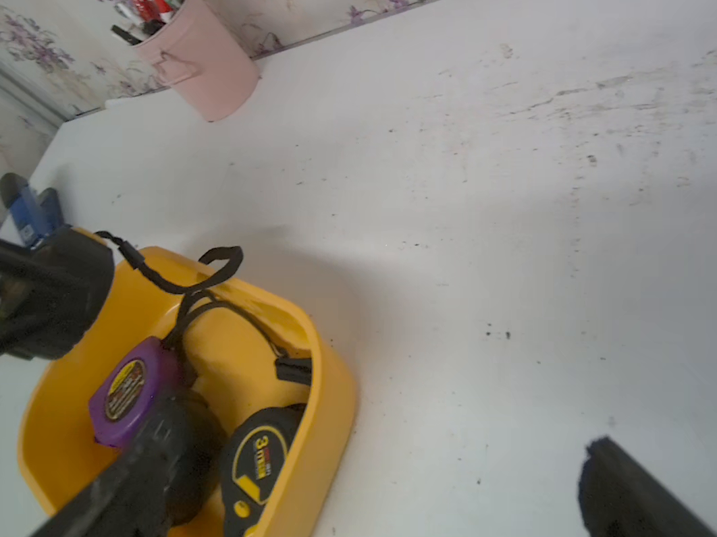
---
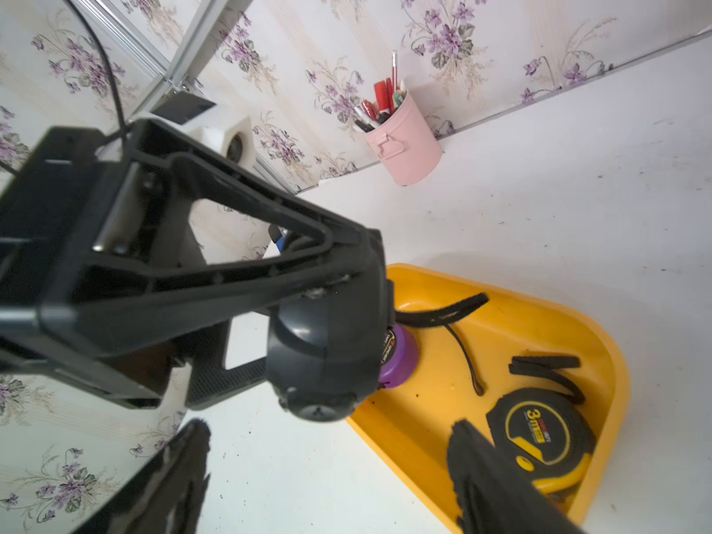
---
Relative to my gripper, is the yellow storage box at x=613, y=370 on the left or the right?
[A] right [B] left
[A]

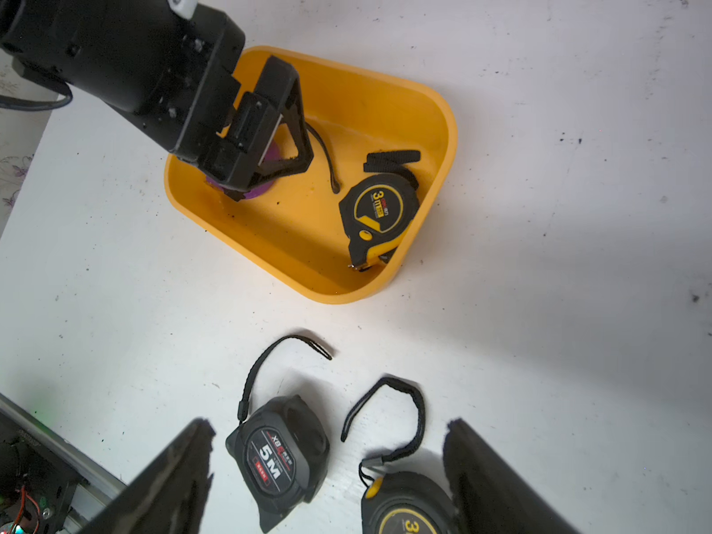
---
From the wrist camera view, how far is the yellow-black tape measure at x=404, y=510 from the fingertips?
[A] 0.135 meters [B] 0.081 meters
[A]

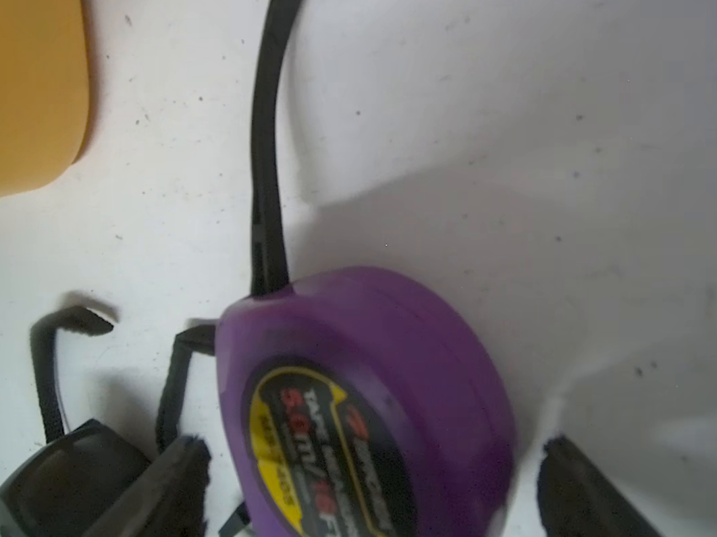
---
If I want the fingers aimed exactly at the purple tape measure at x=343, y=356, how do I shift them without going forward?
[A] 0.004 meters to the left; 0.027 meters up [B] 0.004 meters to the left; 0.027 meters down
[A]

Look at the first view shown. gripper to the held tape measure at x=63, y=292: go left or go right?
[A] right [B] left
[B]

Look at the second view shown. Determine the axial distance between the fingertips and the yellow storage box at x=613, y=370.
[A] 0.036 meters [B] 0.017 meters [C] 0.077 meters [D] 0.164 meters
[C]

